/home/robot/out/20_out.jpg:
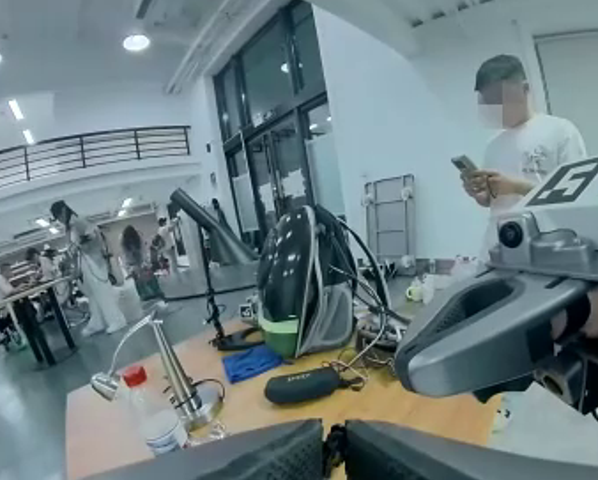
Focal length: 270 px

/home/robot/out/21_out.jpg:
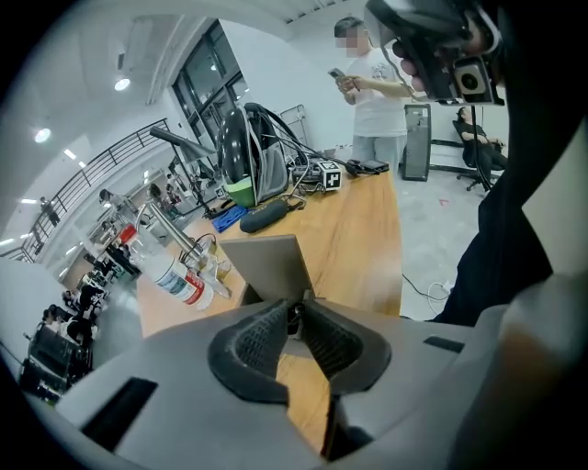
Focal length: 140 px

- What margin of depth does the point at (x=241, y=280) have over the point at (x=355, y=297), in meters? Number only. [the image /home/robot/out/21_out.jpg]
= 0.09
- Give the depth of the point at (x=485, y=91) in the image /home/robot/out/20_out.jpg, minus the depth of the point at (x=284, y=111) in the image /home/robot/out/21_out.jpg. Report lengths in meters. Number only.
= -1.41
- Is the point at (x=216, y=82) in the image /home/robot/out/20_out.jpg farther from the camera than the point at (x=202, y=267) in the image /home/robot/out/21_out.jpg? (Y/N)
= Y
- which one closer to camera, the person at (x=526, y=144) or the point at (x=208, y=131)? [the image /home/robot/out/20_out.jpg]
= person at (x=526, y=144)
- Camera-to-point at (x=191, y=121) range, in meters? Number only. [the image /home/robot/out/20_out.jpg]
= 6.12
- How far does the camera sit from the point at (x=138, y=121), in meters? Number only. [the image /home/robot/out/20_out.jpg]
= 5.34
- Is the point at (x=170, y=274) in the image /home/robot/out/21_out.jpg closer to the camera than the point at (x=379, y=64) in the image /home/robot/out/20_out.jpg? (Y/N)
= Y
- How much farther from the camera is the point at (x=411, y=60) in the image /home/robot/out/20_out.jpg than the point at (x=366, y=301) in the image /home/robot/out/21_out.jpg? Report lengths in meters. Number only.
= 2.40
